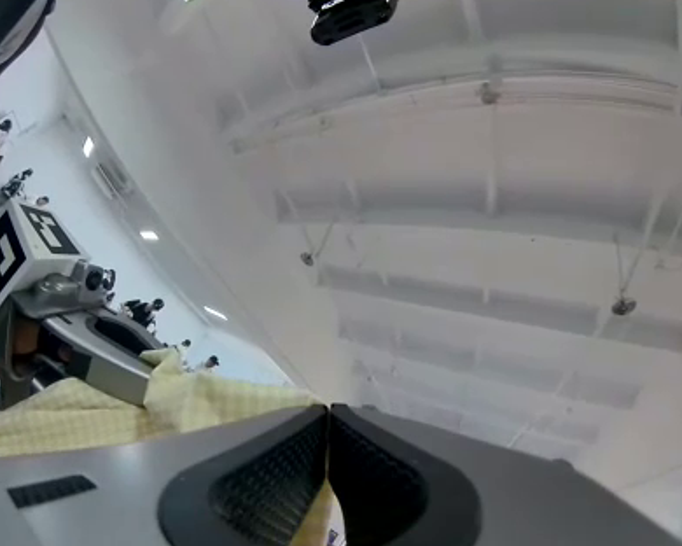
Along the camera's optical axis, how much farther is point column 546, row 335 than point column 266, row 100?
a: 0.73 m
b: 1.25 m
a: 0.73 m
Determine the additional camera distance of point column 198, row 126 over point column 528, row 81.
a: 0.91 m
b: 1.53 m
b: 1.53 m
Give an estimate of the distance between point column 329, row 172 and point column 528, row 81.
a: 2.16 m
b: 1.20 m
a: 2.16 m
Looking at this photo, what's the depth of point column 563, row 380?
a: 3.57 m
b: 5.21 m
c: 1.67 m
d: 2.44 m
a: 3.57 m
